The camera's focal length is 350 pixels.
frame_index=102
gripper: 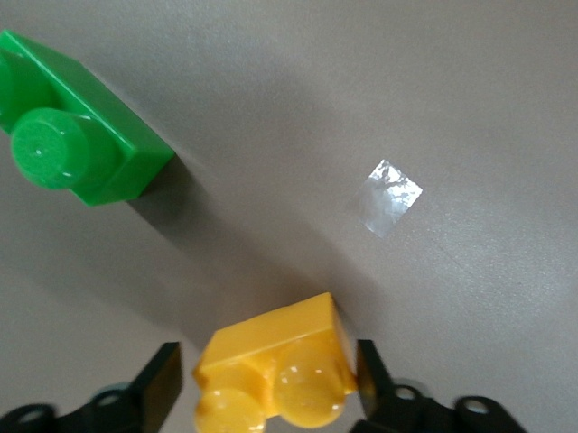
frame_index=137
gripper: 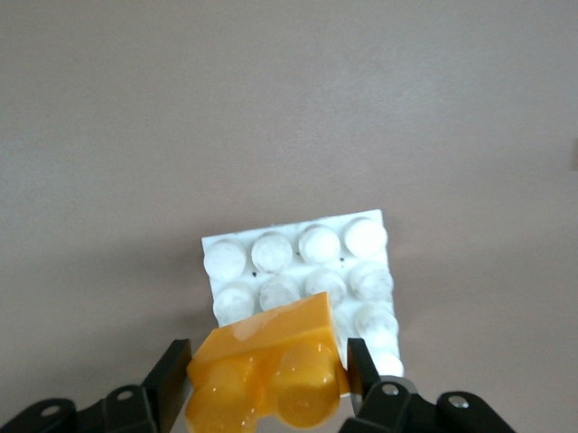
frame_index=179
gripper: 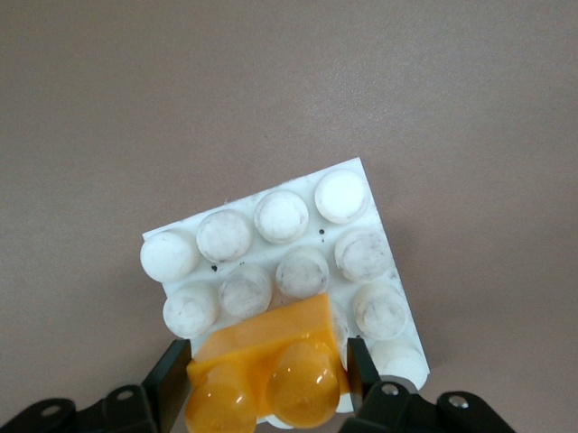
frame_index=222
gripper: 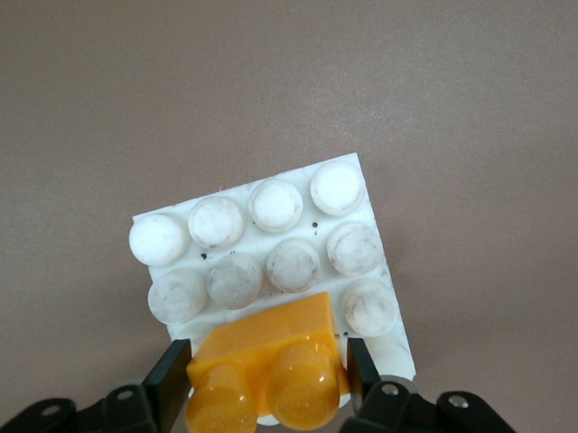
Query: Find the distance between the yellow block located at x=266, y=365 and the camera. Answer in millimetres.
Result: 136mm.
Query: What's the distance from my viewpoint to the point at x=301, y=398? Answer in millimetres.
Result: About 121mm.
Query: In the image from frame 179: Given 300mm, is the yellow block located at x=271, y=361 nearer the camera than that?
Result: yes
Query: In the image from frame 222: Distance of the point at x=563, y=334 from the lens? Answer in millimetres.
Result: It's roughly 184mm from the lens.
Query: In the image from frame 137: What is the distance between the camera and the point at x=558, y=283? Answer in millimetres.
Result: About 256mm from the camera.
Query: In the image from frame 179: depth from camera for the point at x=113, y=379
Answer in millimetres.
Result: The depth is 210mm.
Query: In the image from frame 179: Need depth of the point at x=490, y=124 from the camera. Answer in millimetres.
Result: 175mm from the camera.
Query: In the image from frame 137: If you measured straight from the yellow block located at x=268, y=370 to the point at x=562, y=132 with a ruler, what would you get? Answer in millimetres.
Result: approx 255mm
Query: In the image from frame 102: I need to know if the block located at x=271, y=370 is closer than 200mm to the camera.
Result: yes
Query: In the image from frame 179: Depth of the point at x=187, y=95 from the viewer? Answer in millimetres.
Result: I'd estimate 186mm.
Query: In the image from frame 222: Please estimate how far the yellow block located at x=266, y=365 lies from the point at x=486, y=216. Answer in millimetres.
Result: 135mm or so.
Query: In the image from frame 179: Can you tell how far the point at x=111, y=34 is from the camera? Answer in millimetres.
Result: The depth is 187mm.
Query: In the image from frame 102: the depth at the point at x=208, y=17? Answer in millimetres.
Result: 158mm or so.
